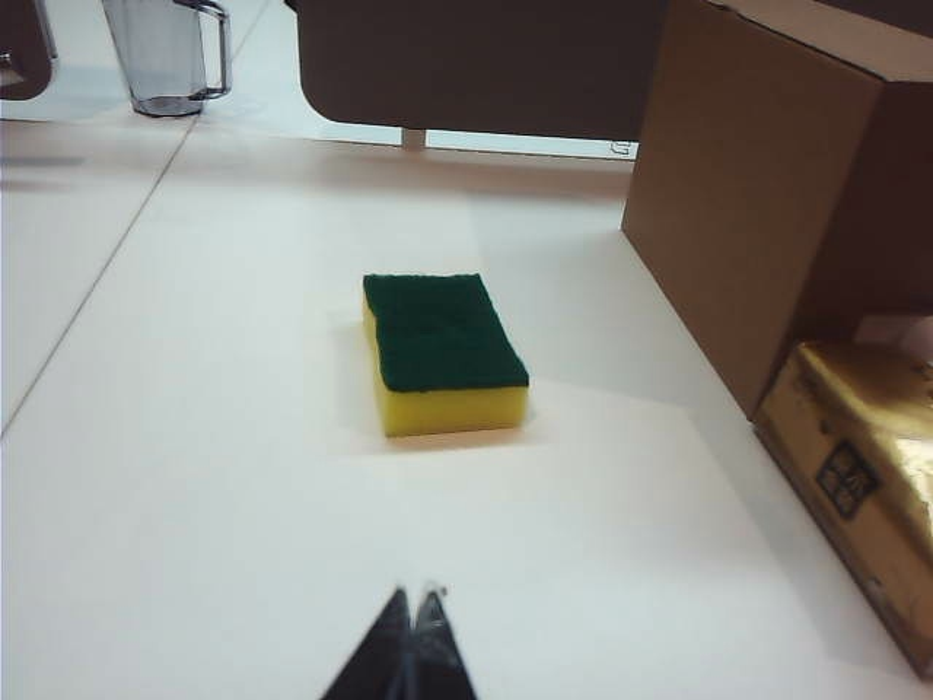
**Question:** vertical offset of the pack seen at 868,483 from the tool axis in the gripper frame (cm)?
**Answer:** Down 9.5 centimetres.

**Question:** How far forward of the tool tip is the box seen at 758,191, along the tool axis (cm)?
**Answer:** 27.3 centimetres.

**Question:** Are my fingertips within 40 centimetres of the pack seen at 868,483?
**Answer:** Yep.

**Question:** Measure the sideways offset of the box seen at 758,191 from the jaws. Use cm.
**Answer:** Right 14.9 centimetres.

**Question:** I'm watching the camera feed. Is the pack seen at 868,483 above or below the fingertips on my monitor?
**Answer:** Above.

